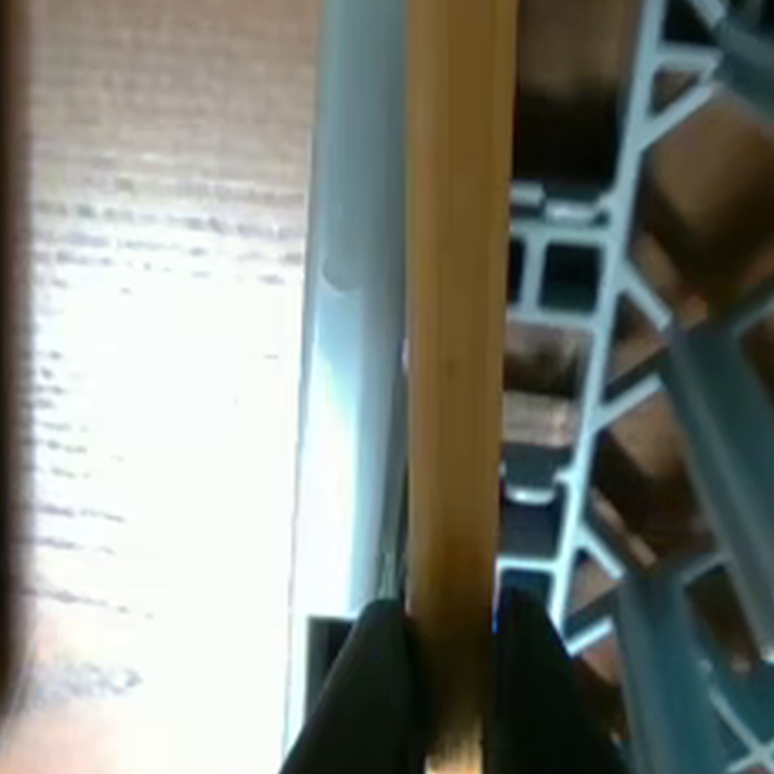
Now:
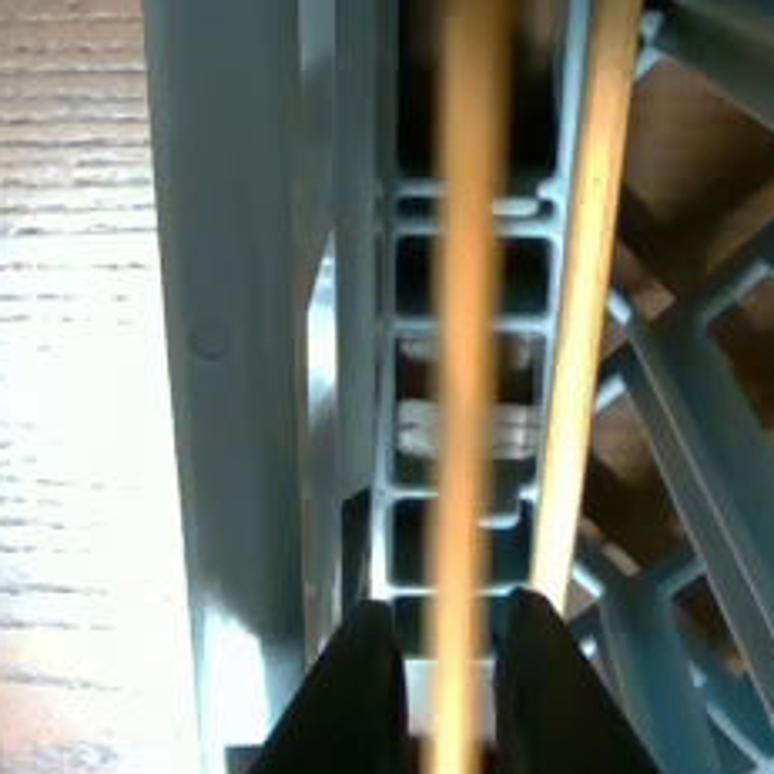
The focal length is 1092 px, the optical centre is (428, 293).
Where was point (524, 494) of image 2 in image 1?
[560, 475]
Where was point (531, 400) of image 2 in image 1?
[573, 392]
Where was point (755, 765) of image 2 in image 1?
[750, 750]
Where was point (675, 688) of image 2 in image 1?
[682, 670]
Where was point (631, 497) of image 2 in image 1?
[657, 493]
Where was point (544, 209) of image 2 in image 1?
[601, 217]
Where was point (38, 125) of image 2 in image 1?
[149, 90]
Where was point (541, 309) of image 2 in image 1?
[590, 308]
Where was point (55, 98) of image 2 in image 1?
[167, 68]
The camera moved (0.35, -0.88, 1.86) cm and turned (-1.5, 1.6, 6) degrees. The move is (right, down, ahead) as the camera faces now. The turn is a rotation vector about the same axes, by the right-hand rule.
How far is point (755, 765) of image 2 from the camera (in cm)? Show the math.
In image 1: (750, 750)
Lens distortion: small
Corrected for the turn = (750, 750) rotated by (1.5, -1.6, -6) degrees = (758, 679)
Parallax in y = 679 - 765 = -86 px
Pixels from centre = 679 - 293 = 386 px
Depth = (focal length × move down - pixels from centre × move ahead) / parallax = (1092 × (-0.88) - 386 × 1.86) / (-86) = (-960.96 - 717.96) / (-86) = -1678.92 / (-86) = 19.5 cm
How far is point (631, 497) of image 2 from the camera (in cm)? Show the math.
In image 1: (657, 493)
Lens distortion: small
Corrected for the turn = (657, 493) rotated by (1.5, -1.6, -6) degrees = (642, 439)
Parallax in y = 439 - 497 = -58 px
Pixels from centre = 439 - 293 = 146 px
Depth = (focal length × move down - pixels from centre × move ahead) / parallax = (1092 × (-0.88) - 146 × 1.86) / (-58) = (-960.96 - 271.56) / (-58) = -1232.52 / (-58) = 21.3 cm
